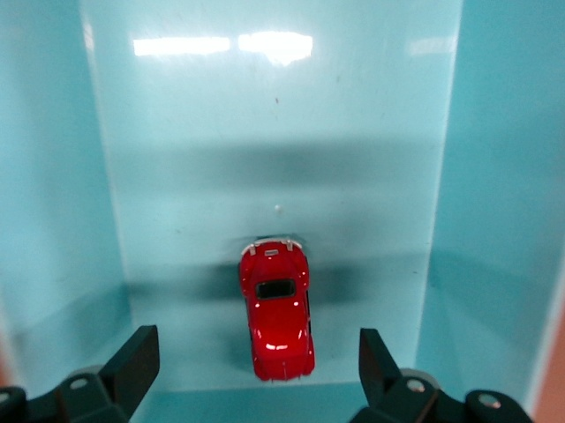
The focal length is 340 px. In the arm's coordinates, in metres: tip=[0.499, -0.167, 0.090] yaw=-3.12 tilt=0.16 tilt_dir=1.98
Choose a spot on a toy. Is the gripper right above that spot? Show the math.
Toy: at (278, 318)
Spot straight below the gripper: (261, 291)
Offset right in the image ≈ 0.010 m
Offset up in the image ≈ -0.016 m
Image right, in the arm's axes = (cos(yaw), sin(yaw)) = (cos(-3.12), sin(-3.12)) = (-1.000, -0.022)
Image up, in the arm's axes = (-sin(yaw), cos(yaw)) = (0.022, -1.000)
Move = offset right * image right + offset up * image up = 0.010 * (-1.000, -0.022) + (-0.016) * (0.022, -1.000) = (-0.010, 0.016) m
Goal = tip + move = (0.499, -0.167) + (-0.010, 0.016) = (0.489, -0.151) m
Distance to move = sqrt((-0.010)^2 + 0.016^2) = 0.019 m
Lined up (within 0.02 m)? 0.019 < 0.02, so yes
